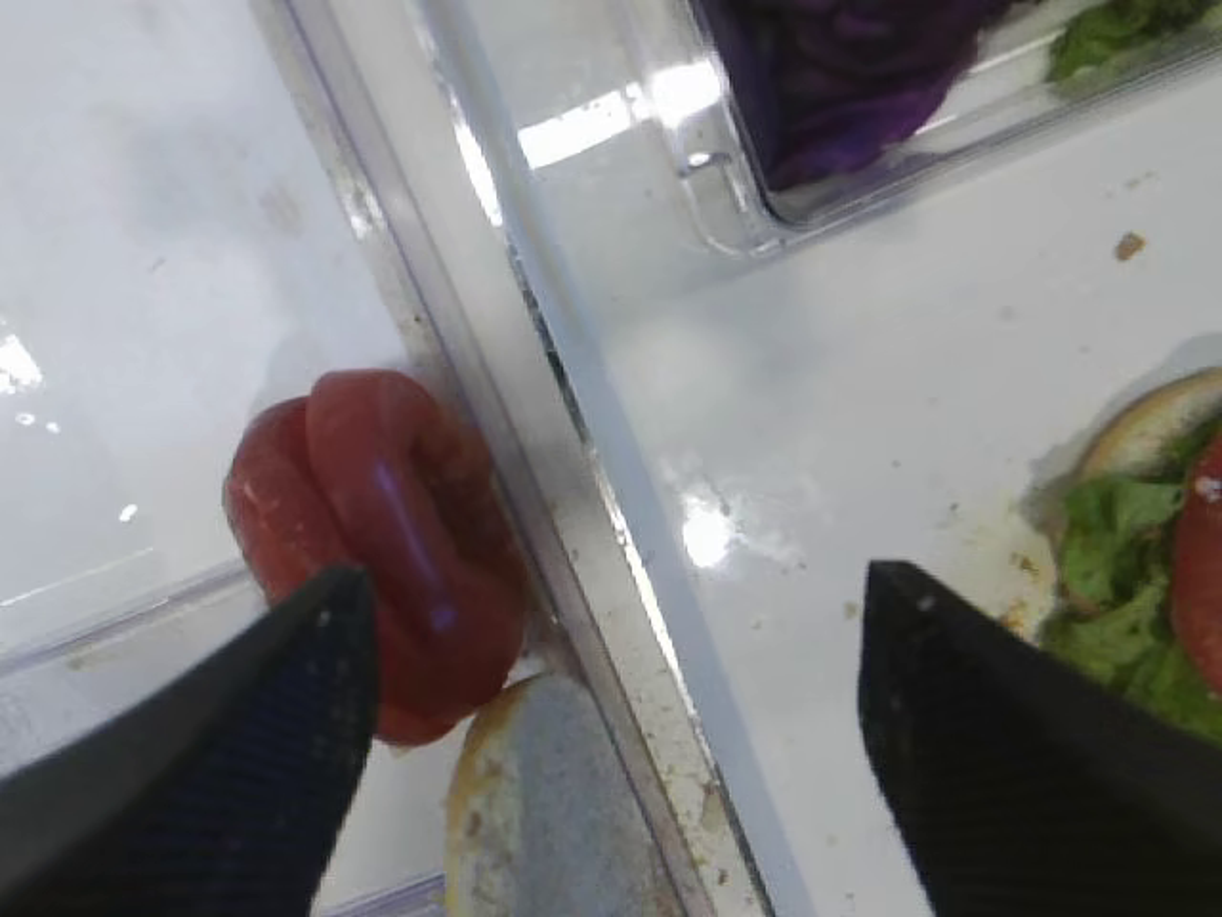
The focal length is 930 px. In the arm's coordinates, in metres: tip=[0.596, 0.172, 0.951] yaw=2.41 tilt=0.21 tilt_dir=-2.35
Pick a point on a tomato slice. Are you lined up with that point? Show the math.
Tomato slice: pixel (1186, 593)
Spot straight below the gripper: (608, 449)
Offset right in the image: about 0.130 m
Offset up in the image: about -0.028 m
Image right, in the arm's axes = (cos(yaw), sin(yaw)) = (cos(2.41), sin(2.41)) = (-0.744, 0.668)
Image up, in the arm's axes = (-sin(yaw), cos(yaw)) = (-0.668, -0.744)
Move = offset right * image right + offset up * image up = 0.130 * (-0.744, 0.668) + (-0.028) * (-0.668, -0.744) = (-0.078, 0.108) m
Target = tip + move = (0.596, 0.172) + (-0.078, 0.108) = (0.518, 0.280) m
Distance to move = sqrt((-0.078)^2 + 0.108^2) = 0.133 m
Lined up (within 0.02 m)? 0.133 >= 0.02, so no
